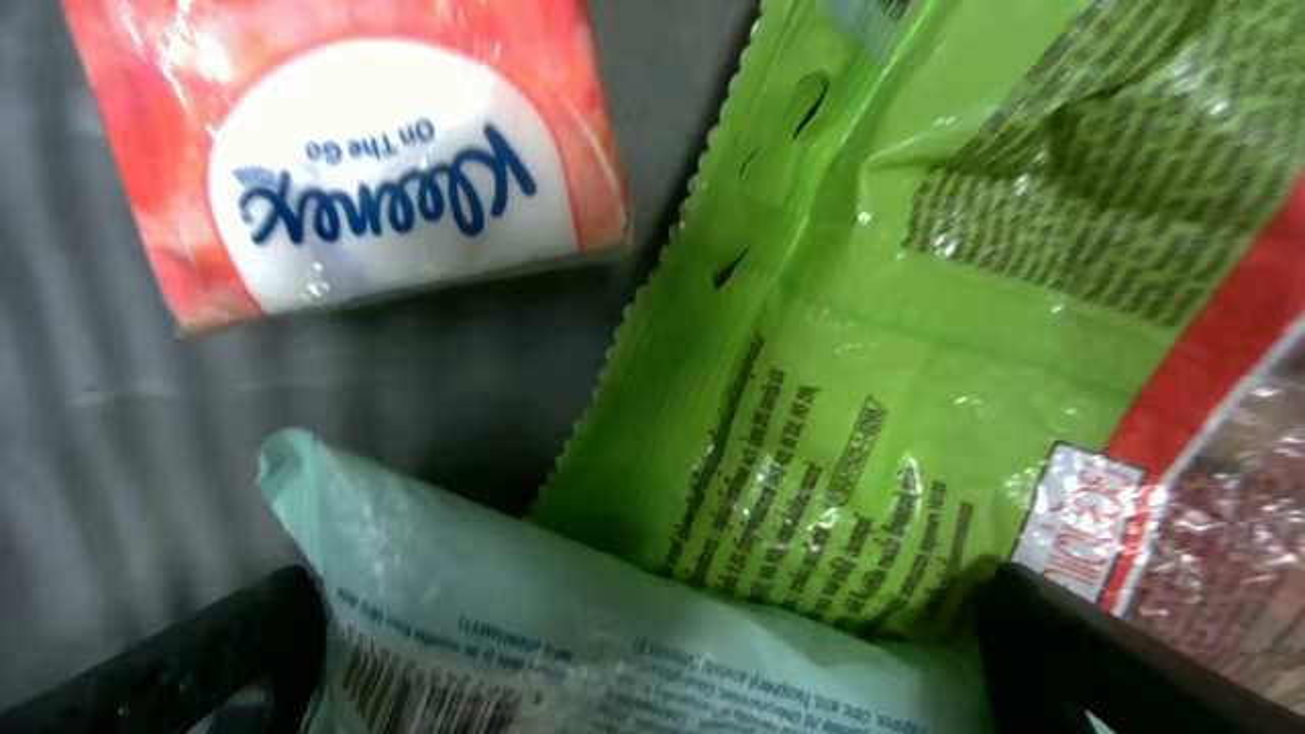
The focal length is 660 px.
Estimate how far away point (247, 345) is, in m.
0.100
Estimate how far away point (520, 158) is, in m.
0.068
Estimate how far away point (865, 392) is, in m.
0.092
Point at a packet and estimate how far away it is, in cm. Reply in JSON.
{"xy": [363, 145], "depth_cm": 6.5}
